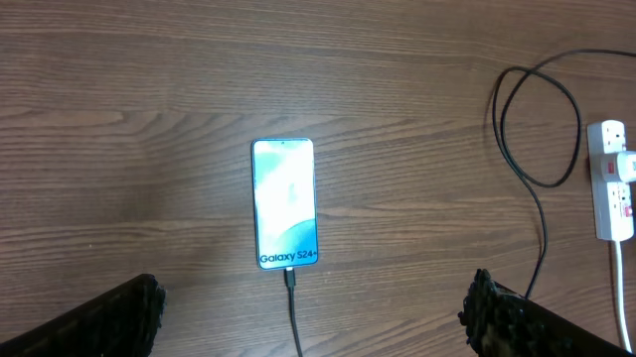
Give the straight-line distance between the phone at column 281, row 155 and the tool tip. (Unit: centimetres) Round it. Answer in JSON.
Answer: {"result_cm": 31}
